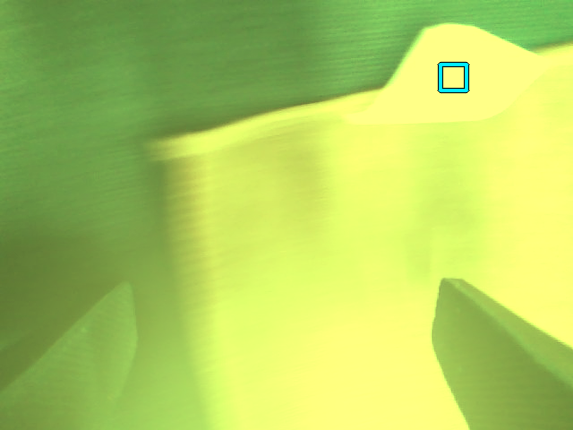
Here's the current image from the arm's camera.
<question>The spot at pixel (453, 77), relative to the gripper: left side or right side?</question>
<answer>Right.</answer>
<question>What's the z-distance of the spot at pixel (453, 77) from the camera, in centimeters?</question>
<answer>12.0 cm.</answer>
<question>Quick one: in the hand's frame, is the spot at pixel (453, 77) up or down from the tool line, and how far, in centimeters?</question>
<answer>Up by 6.0 cm.</answer>
